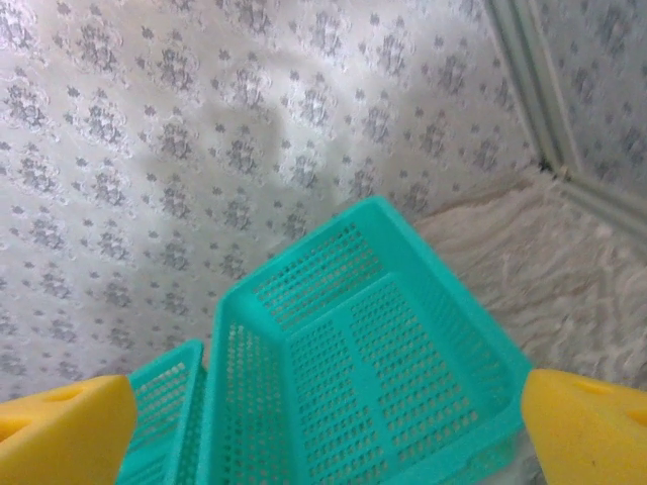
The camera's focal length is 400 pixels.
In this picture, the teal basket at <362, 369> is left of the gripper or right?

right

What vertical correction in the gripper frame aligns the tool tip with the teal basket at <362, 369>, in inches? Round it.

down: 10 in

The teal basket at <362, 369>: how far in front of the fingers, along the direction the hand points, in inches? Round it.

around 11 in

